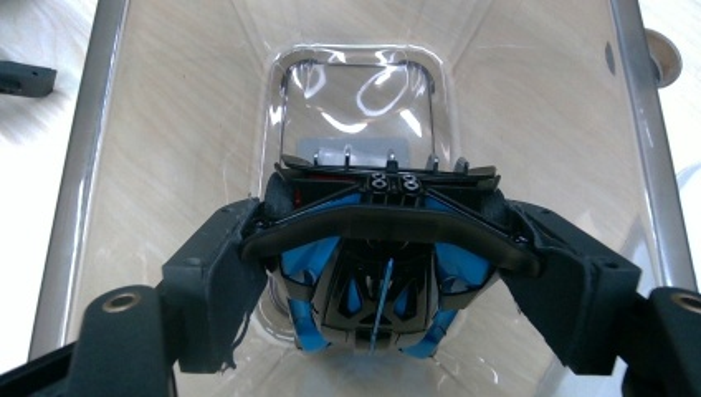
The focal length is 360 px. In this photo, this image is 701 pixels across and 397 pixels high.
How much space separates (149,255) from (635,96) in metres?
0.342

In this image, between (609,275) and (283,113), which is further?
(283,113)

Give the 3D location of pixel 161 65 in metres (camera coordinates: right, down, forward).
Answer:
(-0.131, -0.094, 0.249)

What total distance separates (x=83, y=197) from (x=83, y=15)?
138 mm

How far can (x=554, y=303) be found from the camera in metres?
0.075

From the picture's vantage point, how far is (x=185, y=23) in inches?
10.14

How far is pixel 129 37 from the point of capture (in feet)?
0.833

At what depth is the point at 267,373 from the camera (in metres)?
0.204

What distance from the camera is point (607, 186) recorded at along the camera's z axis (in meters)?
0.233

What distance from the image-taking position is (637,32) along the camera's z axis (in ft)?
0.868

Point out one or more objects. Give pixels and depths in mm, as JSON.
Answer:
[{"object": "bin", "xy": [166, 124], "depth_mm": 238}]

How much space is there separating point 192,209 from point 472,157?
0.183m

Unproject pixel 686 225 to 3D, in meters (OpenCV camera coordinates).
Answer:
(0.216, 0.017, 0.228)

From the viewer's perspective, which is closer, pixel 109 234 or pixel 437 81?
pixel 109 234

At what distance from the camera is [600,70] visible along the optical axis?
10.05 inches

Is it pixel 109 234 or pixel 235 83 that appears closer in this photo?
pixel 109 234

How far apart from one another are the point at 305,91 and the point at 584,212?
0.200 m

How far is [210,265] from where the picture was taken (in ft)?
0.219
